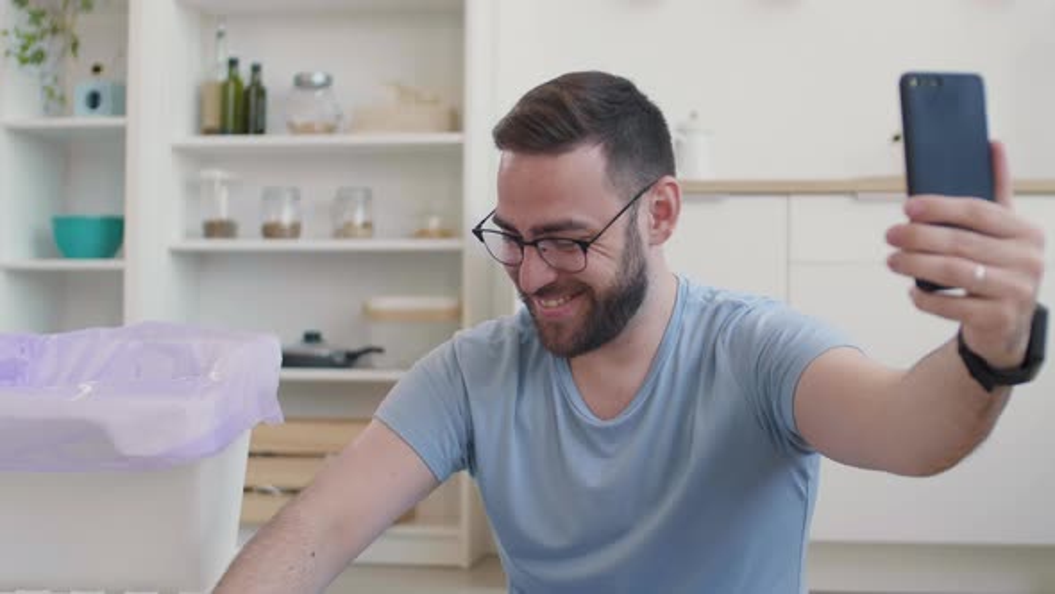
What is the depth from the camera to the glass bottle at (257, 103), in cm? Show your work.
Edge pixels: (255, 62), (255, 134)
Real size parallel to the image plane ≈ 22.3 cm
Size in the image = 134 − 62 = 72 px
Focal length ≈ 990 px
Distance from the camera = focal length × real size / size in the image = 990 × 22.3 / 72 = 306.6 cm
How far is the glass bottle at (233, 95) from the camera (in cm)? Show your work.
Edge pixels: (234, 56), (231, 134)
Real size parallel to the image plane ≈ 23.7 cm
Size in the image = √((234 − 231)² + (134 − 56)²) = 78 px
Distance from the camera = focal length × real size / size in the image = 990 × 23.7 / 78 = 300.8 cm
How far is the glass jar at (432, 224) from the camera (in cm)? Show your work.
Edge pixels: (413, 230), (456, 230)
Real size parallel to the image plane ≈ 12.9 cm
Size in the image = 456 − 413 = 43 px
Distance from the camera = focal length × real size / size in the image = 990 × 12.9 / 43 = 297.0 cm
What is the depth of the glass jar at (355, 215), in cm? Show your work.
Edge pixels: (352, 186), (352, 238)
Real size parallel to the image plane ≈ 16.0 cm
Size in the image = 238 − 186 = 52 px
Distance from the camera = focal length × real size / size in the image = 990 × 16.0 / 52 = 304.6 cm
